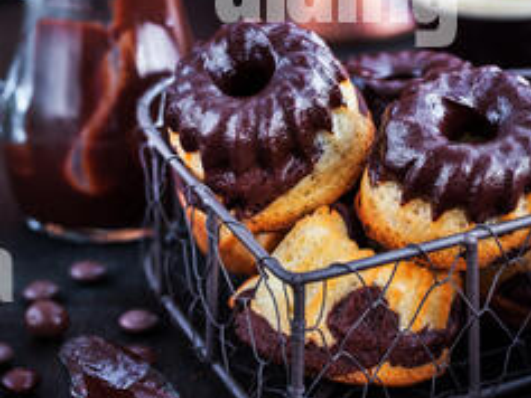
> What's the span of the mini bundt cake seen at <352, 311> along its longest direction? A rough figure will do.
About 7 cm.
